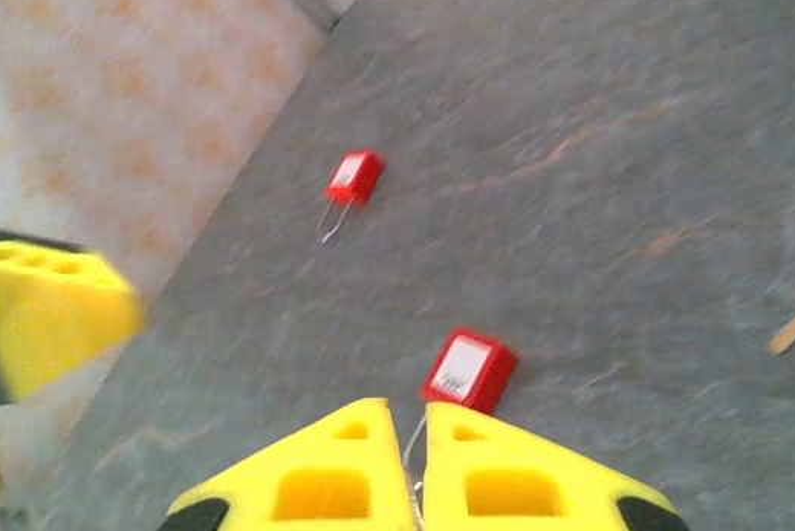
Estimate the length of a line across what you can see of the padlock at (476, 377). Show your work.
True size ≈ 4.1 cm
Opposite edges: (438, 358), (503, 391)
Size in pixels = √((503 − 438)² + (391 − 358)²) = 73 px
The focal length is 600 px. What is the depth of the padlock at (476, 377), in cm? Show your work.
Distance from the camera = focal length × true size / size in pixels = 600 × 4.1 / 73 = 33.7 cm
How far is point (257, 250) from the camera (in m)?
0.593
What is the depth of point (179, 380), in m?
0.541
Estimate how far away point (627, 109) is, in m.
0.396
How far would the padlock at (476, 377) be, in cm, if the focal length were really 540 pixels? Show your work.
Distance from the camera = focal length × true size / size in pixels = 540 × 4.1 / 73 = 30.3 cm
